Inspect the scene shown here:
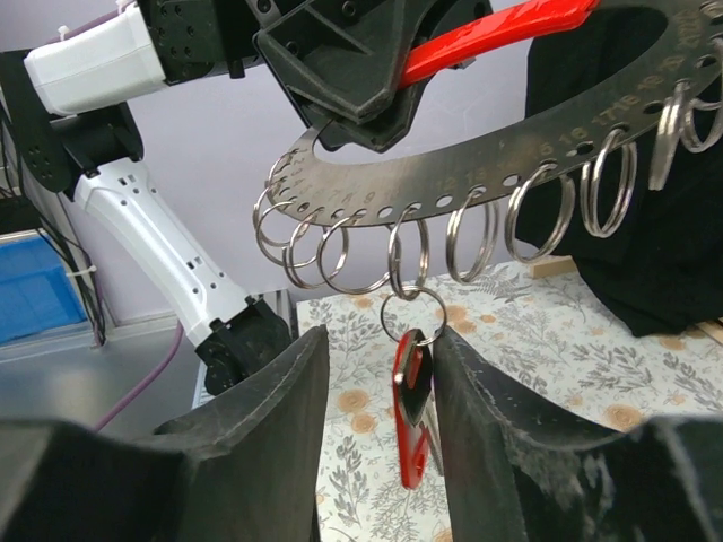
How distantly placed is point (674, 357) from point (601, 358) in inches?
3.43

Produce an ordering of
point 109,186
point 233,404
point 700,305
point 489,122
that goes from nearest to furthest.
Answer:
1. point 233,404
2. point 109,186
3. point 700,305
4. point 489,122

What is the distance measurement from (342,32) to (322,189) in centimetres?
7.6

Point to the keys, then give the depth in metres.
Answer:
(411,408), 0.134 metres

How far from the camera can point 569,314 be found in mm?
684

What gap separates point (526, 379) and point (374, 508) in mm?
242

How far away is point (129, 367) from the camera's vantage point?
71.0 centimetres

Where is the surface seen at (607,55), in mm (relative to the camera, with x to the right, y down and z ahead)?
(274, -240, 531)

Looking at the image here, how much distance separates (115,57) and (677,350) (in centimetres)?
66.9

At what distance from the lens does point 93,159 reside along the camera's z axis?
47.0 cm

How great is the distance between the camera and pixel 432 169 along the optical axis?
0.12 metres

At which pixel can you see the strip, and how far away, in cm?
(531, 140), 11.2 cm

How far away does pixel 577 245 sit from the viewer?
2.054 ft

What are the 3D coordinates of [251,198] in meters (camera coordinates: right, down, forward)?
(-0.170, -0.113, 0.768)

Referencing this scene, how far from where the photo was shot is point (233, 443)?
6.4 centimetres

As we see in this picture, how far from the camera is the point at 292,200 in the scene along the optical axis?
0.491 ft

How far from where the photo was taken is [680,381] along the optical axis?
54.3cm

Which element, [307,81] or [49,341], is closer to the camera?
[307,81]

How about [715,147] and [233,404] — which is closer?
[233,404]
